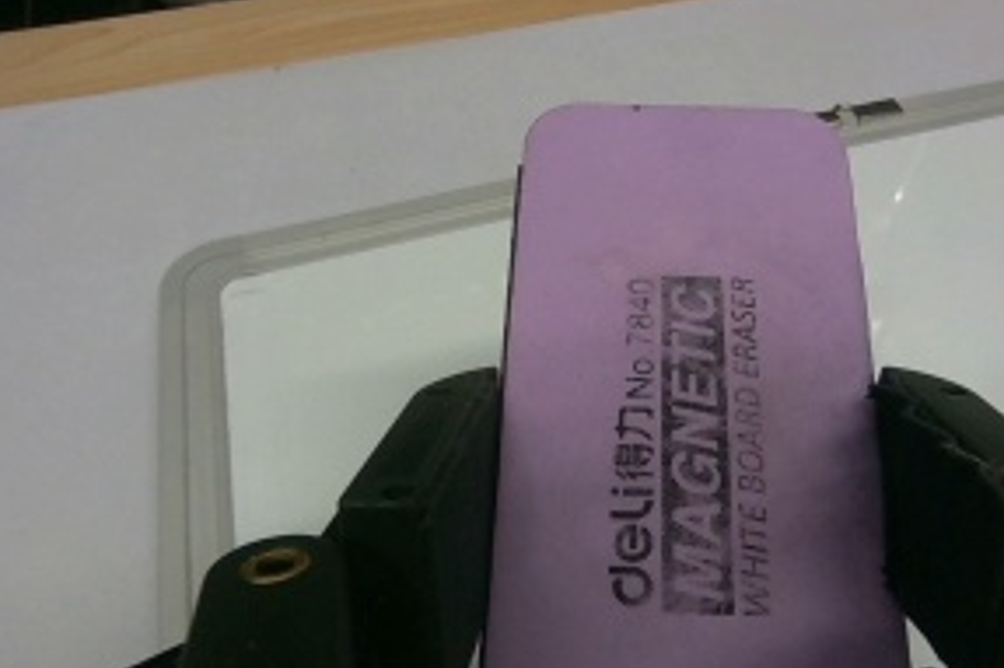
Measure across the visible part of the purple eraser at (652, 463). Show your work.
True span: about 4.4 cm
Opposite edges: (502, 463), (876, 463)
Apparent span = 876 - 502 = 374 px
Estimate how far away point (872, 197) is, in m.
0.26
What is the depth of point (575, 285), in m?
0.10
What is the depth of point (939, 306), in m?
0.23
